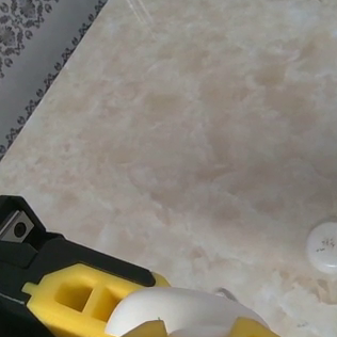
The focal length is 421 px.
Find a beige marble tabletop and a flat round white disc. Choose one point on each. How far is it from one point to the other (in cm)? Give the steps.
Beige marble tabletop: at (303, 87), depth: about 49.9 cm
Flat round white disc: at (333, 247), depth: about 38.3 cm
Difference in the image plane: about 17.3 cm
Depth difference = 49.9 - 38.3 = 11.6 cm
Distance = sqrt(difference in the image plane^2 + depth difference^2) = sqrt(17.3^2 + 11.6^2) = 20.8 cm
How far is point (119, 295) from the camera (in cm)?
13.0
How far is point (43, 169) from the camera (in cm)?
59.4
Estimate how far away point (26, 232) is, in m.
0.16
